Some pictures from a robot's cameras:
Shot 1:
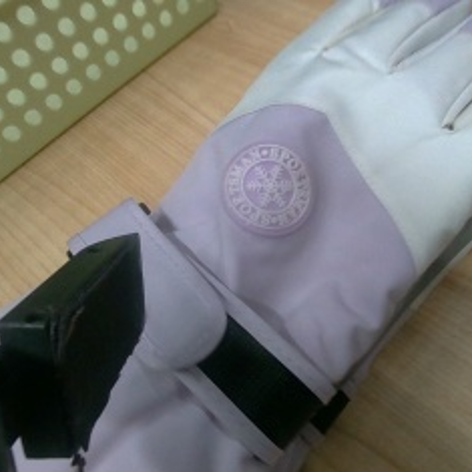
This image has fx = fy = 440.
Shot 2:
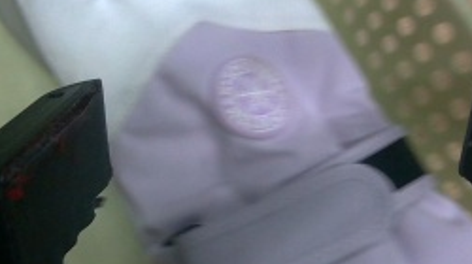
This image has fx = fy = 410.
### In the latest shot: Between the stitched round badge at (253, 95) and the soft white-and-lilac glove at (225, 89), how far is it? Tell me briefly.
Looks like 10 millimetres.

